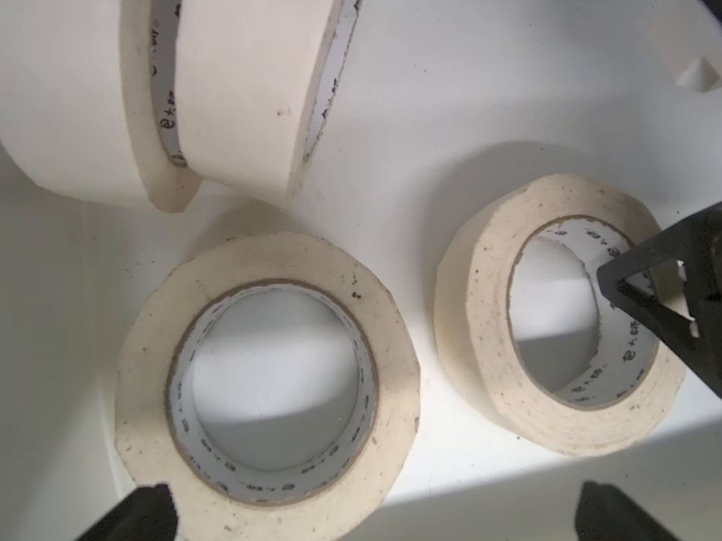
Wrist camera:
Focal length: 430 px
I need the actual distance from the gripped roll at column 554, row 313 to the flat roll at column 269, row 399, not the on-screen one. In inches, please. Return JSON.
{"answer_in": 6.0}
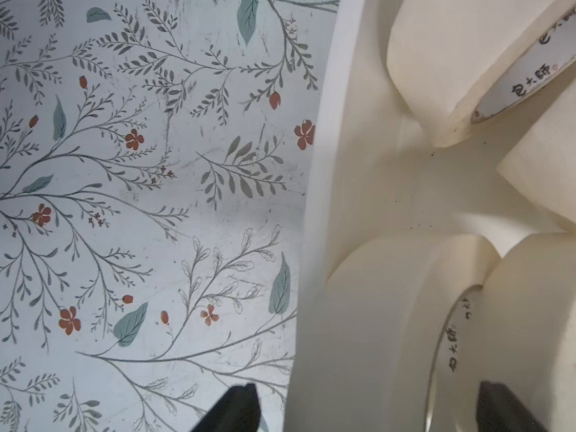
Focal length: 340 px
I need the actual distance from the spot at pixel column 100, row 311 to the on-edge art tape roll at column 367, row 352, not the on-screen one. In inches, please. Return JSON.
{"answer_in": 9.2}
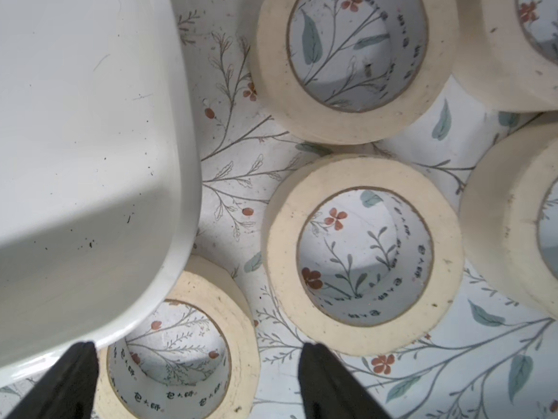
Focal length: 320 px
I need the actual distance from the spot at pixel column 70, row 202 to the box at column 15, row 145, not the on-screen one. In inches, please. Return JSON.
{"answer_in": 2.2}
